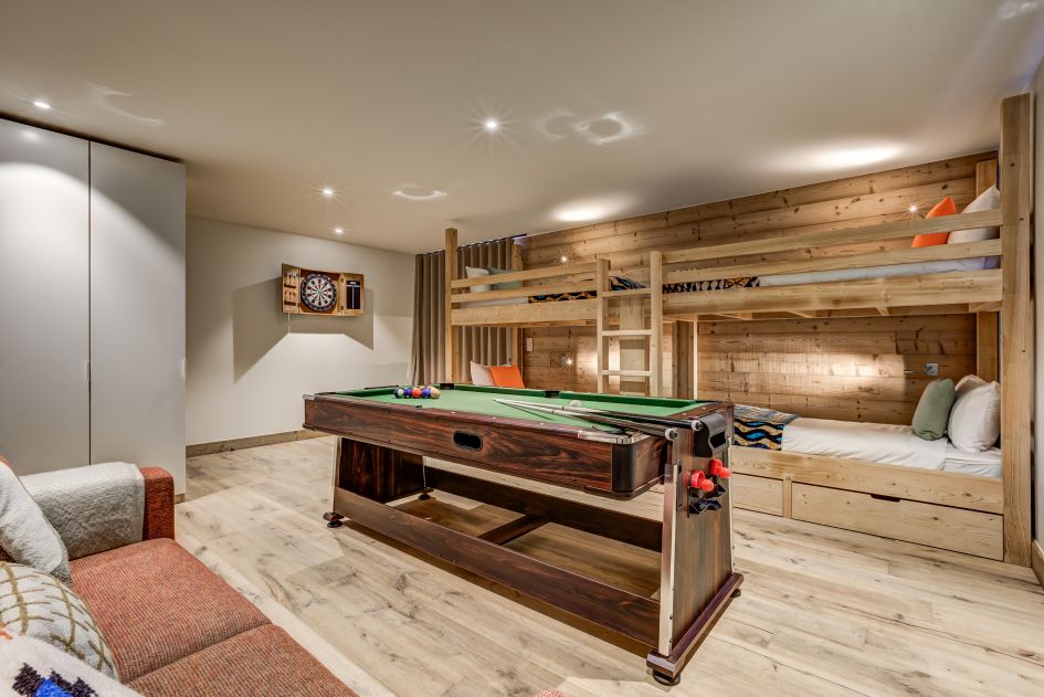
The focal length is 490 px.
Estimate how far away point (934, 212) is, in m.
2.914
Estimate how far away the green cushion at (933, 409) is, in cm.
298.2
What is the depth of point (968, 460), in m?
2.689
